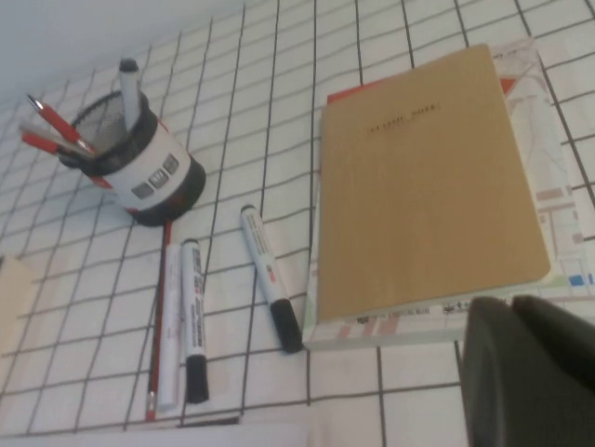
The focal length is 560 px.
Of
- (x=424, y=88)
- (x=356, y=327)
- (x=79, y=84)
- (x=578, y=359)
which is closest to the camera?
(x=578, y=359)

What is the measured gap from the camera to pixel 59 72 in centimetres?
81.2

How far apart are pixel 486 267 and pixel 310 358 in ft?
0.422

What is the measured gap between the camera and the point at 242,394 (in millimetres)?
385

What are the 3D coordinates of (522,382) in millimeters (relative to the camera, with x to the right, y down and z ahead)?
(33, 22, 81)

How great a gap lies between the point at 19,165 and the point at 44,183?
86 mm

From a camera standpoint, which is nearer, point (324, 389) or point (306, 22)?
point (324, 389)

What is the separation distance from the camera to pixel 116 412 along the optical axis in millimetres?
423

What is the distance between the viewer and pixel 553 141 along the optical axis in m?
0.370

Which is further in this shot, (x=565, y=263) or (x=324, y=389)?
(x=324, y=389)

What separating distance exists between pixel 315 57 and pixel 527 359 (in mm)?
526

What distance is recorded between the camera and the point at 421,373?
0.339 meters

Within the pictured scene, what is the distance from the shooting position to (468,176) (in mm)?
370

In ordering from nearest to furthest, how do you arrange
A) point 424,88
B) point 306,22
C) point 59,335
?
point 424,88
point 59,335
point 306,22

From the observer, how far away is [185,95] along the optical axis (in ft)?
2.129

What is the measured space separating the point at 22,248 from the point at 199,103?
9.73 inches

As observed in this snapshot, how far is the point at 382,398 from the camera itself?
341 mm

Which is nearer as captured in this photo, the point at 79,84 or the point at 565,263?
the point at 565,263

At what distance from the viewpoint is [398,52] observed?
52.0 centimetres

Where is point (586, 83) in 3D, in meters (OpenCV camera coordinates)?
(0.212, -0.105, 0.406)

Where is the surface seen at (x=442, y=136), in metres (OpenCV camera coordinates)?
(0.108, -0.066, 0.400)

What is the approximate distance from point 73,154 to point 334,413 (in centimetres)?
29.2

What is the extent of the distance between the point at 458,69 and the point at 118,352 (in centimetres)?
34.8
